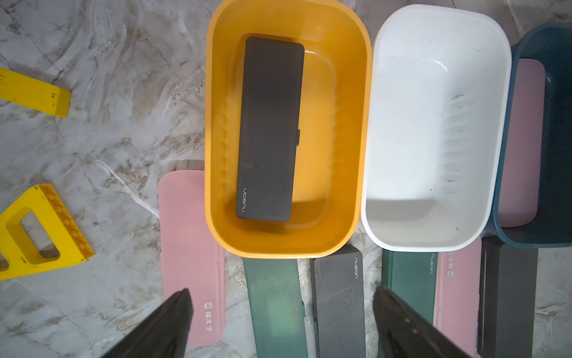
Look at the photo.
**Question:** For the gripper to distance itself from the yellow bin at (213, 154), does it need to move left or right?
**Answer:** right

**Question:** Along the horizontal axis, is the gripper to the left of the black case at (267, 129)?
**Answer:** no

**Question:** Which vertical image direction gets the gripper lined up with the yellow bin at (213, 154)?
**Answer:** up

**Question:** Does the gripper overshoot the black case at (267, 129) with its fingertips when it advances 7.6 cm in its pointing direction?
**Answer:** no

**Question:** Will the fingertips go beyond the yellow bin at (213, 154) if the gripper is pushed forward 22 cm?
**Answer:** yes

